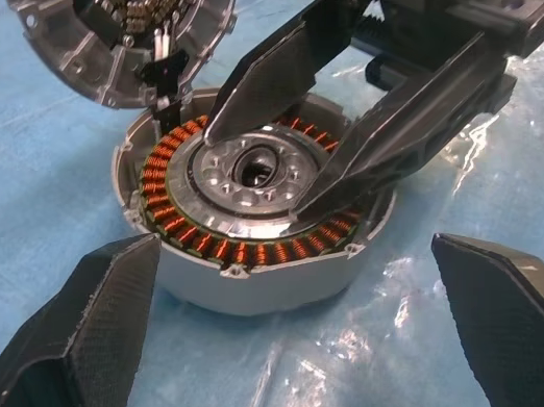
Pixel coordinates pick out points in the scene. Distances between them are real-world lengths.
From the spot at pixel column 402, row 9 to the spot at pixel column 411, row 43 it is 11 mm.
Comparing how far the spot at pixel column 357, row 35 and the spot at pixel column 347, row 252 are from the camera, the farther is the spot at pixel column 357, row 35.
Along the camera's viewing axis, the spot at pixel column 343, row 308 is 136 mm out.
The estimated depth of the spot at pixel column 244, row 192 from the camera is 124 mm.
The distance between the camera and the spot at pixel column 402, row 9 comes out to 133 mm.
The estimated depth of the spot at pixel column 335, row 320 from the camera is 134 mm.
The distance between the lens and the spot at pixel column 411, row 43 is 139 mm.
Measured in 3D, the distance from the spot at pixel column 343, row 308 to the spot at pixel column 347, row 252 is 31 mm.
